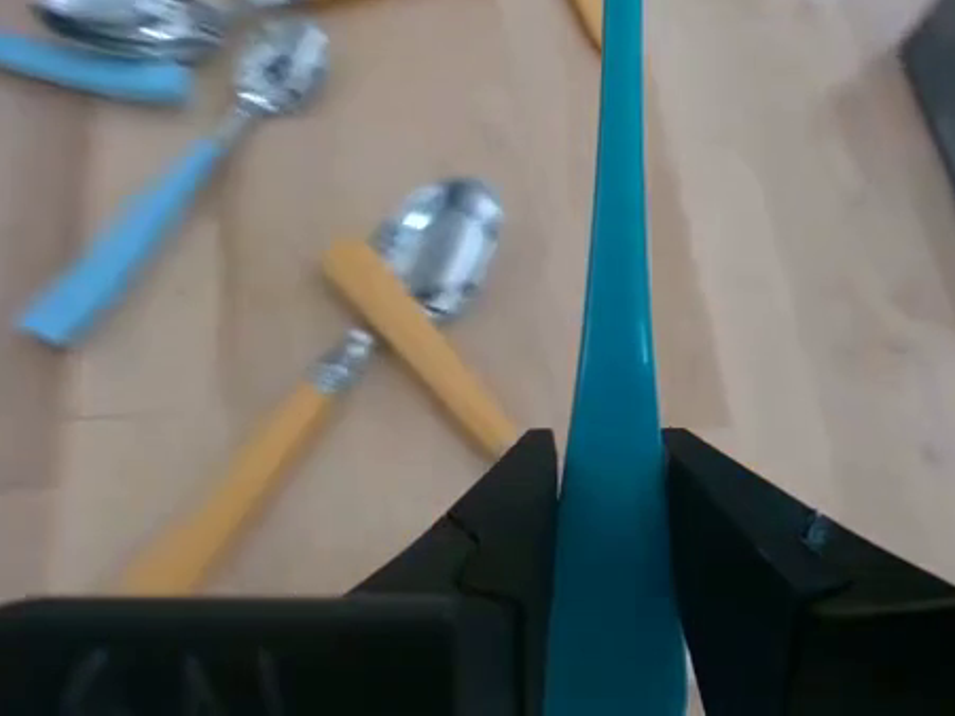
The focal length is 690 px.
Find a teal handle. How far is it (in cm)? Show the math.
Pixel: (89, 289)
Endpoints: (41, 338), (225, 145)
Span in the image = √((225 − 41)² + (338 − 145)²) = 267 px
Actual span ≈ 9.2 cm
Depth = focal length × actual span / span in the image = 690 × 9.2 / 267 = 23.8 cm
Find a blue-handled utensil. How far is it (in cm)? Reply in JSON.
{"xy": [121, 79], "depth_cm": 24.4}
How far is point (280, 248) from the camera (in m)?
0.25
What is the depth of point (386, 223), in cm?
26.4
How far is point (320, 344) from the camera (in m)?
0.24
